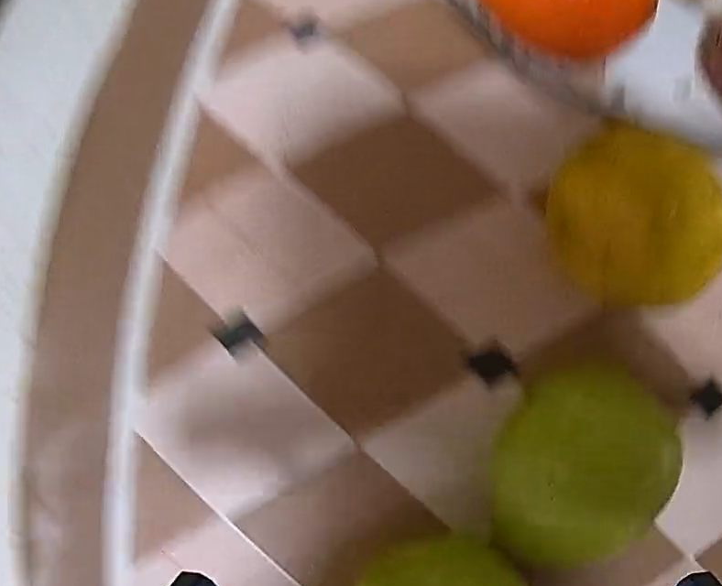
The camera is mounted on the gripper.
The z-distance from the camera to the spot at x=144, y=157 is 0.19 m.
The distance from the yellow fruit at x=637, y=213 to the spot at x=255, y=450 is 0.13 m.
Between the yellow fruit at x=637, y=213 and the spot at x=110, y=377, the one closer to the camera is the yellow fruit at x=637, y=213.
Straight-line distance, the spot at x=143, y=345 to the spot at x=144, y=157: 0.07 m.
